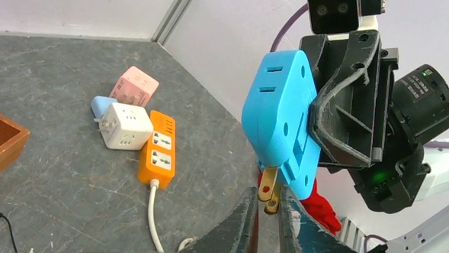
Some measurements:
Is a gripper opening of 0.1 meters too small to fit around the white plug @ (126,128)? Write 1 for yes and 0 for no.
0
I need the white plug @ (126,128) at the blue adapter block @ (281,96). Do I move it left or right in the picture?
right
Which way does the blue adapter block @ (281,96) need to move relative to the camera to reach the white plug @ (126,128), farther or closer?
farther
